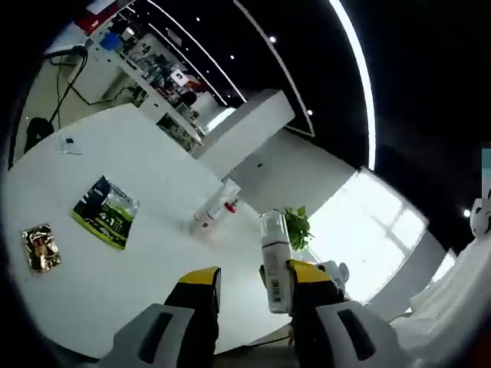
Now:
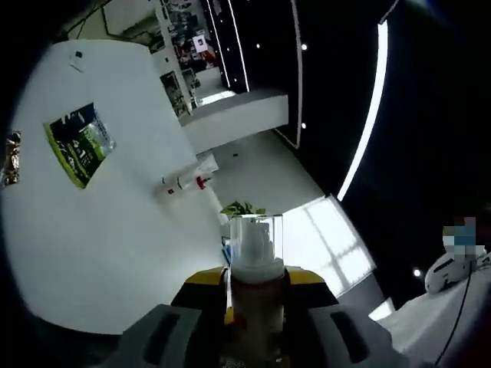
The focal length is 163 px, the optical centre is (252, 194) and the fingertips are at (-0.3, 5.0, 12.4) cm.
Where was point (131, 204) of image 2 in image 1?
[171, 248]
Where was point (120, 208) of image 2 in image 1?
[161, 255]
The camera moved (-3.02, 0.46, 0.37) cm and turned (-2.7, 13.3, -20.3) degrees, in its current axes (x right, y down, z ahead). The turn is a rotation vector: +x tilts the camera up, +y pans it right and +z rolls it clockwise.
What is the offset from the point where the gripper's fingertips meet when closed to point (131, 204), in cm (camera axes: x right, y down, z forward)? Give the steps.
In image 1: (171, 248)
Lens distortion: too large to triangulate
Depth by eye ~ 25.2 cm
Right of the camera ~ -23.7 cm
Down from the camera ~ 2.0 cm
Offset = (right, down, depth) - fingertips = (-23.7, 2.0, 25.2) - (-0.3, 5.0, 12.4) = (-23.4, -3.0, 12.8) cm
Between the fingers? no
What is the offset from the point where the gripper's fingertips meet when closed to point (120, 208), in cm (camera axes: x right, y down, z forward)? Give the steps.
In image 1: (161, 255)
Lens distortion: too large to triangulate
Depth by eye ~ 21.1 cm
Right of the camera ~ -23.0 cm
Down from the camera ~ 2.5 cm
Offset = (right, down, depth) - fingertips = (-23.0, 2.5, 21.1) - (-0.3, 5.0, 12.4) = (-22.7, -2.5, 8.7) cm
Between the fingers? no
